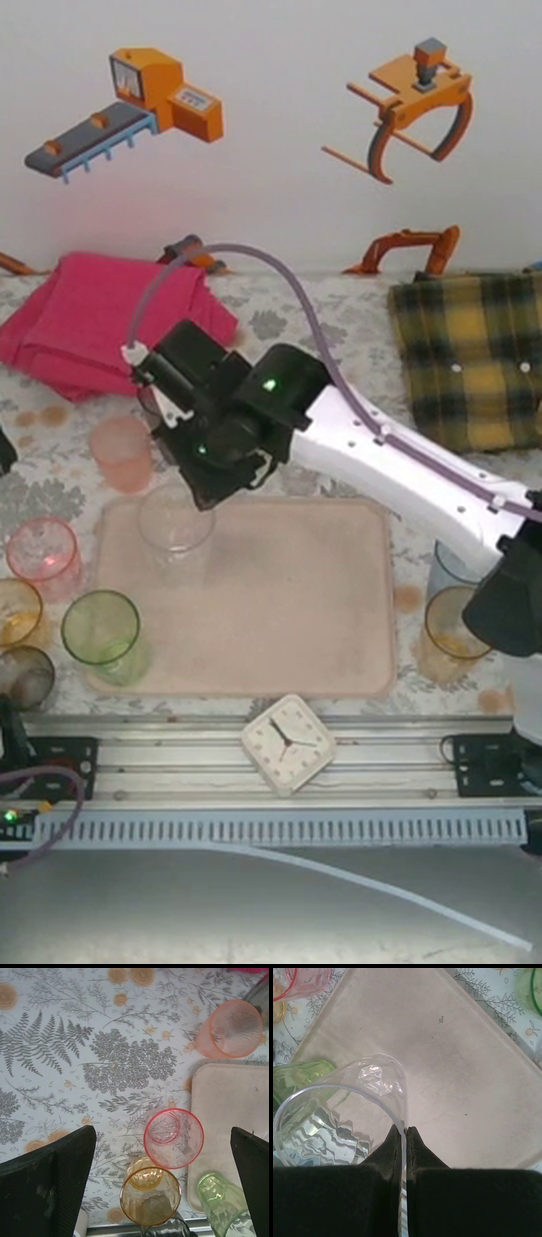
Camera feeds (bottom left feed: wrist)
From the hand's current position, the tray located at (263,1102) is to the right.
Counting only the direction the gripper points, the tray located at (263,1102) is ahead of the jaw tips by seven inches.
